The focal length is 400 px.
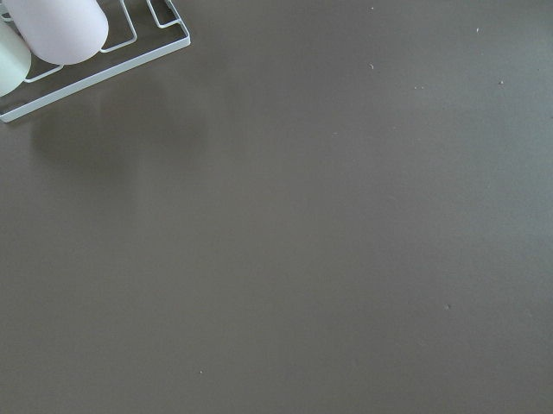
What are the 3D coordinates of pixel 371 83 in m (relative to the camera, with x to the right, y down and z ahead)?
(0.118, -0.157, 0.498)

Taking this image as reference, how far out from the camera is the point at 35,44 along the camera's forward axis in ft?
1.14

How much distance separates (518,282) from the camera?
464 millimetres

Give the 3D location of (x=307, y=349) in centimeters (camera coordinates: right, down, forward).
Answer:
(3.2, 14.7, 41.9)

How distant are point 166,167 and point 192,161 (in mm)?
29

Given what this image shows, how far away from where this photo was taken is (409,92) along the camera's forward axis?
502mm

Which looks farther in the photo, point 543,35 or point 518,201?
point 543,35

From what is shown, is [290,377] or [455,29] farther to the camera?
[455,29]

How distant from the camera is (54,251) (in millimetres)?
409

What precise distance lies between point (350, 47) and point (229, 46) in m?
0.15

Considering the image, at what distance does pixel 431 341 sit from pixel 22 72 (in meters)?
0.48

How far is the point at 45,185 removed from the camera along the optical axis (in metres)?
0.42

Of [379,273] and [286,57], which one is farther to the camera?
[286,57]

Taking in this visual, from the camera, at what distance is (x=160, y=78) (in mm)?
465

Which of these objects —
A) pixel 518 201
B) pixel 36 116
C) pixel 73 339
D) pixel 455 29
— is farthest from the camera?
pixel 455 29

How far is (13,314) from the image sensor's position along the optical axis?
0.39 meters

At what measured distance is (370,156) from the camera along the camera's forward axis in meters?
0.48

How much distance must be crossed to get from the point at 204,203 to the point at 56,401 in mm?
238

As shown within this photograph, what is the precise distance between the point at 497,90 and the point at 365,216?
25.2cm

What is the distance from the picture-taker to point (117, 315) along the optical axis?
1.324ft

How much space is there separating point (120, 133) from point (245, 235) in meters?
0.18

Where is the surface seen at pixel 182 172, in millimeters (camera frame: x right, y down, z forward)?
(-104, -41, 444)

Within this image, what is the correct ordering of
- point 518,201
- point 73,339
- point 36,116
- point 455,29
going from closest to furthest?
point 73,339, point 36,116, point 518,201, point 455,29
